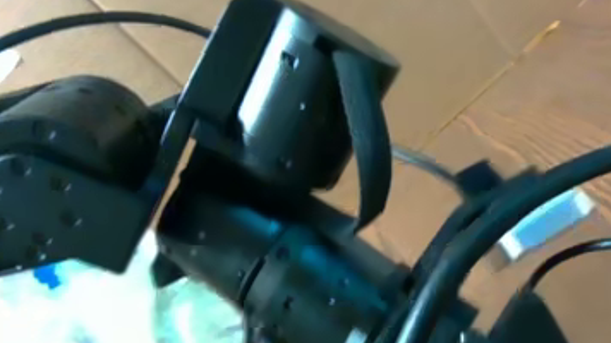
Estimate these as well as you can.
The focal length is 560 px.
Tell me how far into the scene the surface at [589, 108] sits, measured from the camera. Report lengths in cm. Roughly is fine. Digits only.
59
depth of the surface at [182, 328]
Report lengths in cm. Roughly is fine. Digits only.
94
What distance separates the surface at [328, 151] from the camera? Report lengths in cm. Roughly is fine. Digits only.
21
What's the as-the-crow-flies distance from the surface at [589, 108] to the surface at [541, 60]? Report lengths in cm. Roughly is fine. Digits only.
20
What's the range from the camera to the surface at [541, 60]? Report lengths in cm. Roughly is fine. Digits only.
77
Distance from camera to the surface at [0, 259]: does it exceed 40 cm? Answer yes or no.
No.
